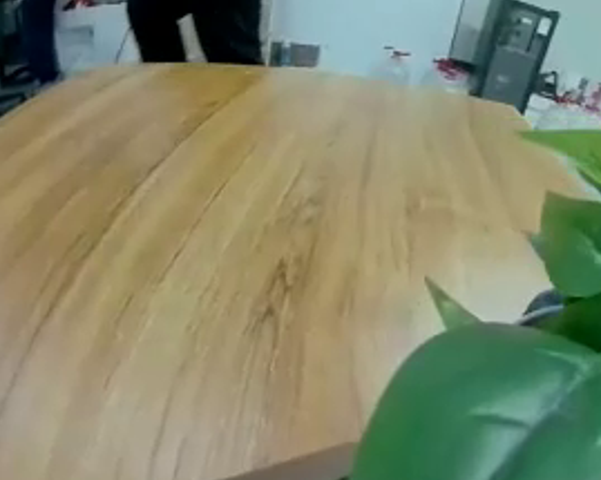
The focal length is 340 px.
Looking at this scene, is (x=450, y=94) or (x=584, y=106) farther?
(x=584, y=106)

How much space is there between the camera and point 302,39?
2491 mm

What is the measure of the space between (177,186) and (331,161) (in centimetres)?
16.7

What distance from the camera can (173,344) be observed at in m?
0.228

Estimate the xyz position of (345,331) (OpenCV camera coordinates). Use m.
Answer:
(0.027, 0.060, 0.222)

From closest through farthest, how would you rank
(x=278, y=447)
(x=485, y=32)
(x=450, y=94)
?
(x=278, y=447)
(x=450, y=94)
(x=485, y=32)

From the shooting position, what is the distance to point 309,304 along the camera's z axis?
24.3 centimetres

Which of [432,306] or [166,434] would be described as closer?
[166,434]

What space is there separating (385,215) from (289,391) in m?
0.189

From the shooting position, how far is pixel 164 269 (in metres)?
0.282

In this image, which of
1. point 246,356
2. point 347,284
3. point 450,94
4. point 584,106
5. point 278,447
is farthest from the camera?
point 584,106

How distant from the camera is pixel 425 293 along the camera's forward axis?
24.0 cm

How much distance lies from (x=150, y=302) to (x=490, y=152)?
1.477ft

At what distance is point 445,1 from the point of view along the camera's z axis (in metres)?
2.055

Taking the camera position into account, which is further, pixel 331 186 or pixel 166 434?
pixel 331 186

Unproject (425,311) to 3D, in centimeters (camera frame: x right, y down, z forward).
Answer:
(8.6, 5.2, 22.7)

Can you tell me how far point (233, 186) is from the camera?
0.369 meters

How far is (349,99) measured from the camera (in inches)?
22.90

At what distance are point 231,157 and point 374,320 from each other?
274 millimetres

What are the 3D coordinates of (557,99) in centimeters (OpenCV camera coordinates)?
(199.0, -126.2, 212.9)

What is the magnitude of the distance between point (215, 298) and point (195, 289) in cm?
1.9

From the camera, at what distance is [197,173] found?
0.393m

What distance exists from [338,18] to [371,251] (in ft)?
8.643
